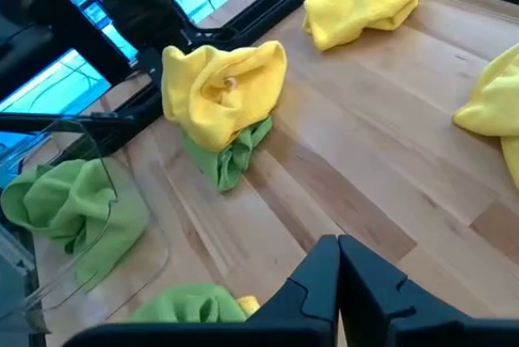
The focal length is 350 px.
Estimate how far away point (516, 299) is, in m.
0.280
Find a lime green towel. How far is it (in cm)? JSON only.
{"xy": [196, 303], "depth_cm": 32.4}
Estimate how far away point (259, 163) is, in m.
0.451
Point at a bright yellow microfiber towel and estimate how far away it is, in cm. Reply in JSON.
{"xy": [222, 84], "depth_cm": 43.5}
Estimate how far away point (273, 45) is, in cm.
47.2
